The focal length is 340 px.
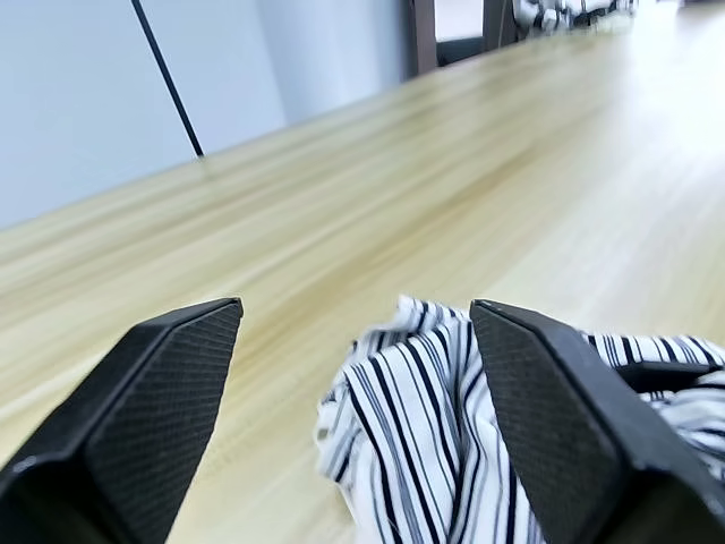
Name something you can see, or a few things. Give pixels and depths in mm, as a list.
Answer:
- T-shirt (419, 421): 160 mm

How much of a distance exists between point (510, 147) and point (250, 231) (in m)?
0.370

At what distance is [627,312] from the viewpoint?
235 millimetres

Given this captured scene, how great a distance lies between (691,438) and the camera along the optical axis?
156 millimetres

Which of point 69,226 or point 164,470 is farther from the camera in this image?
point 69,226

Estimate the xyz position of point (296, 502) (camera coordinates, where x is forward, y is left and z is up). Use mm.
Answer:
(172, 34, -106)

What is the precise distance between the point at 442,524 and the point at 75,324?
0.360 meters

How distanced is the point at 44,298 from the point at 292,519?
1.261ft

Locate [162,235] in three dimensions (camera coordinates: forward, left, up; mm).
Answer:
(449, 263, 73)

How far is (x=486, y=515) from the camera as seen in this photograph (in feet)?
0.429

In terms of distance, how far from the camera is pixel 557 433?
0.060 m

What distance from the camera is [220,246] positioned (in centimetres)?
40.0

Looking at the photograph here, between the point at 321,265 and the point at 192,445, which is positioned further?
the point at 321,265

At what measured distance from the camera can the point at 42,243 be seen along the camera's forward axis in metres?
0.494

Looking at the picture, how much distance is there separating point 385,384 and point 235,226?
339mm

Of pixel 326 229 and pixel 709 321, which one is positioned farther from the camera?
pixel 326 229

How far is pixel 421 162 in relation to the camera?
49.6cm

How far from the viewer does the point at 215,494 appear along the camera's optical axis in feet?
0.604
